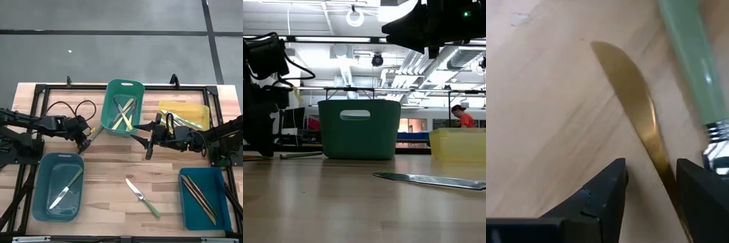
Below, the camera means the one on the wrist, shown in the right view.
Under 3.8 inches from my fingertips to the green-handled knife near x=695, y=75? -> Yes
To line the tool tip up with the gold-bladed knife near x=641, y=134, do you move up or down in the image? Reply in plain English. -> Shift up, then it points at the gold-bladed knife near x=641, y=134.
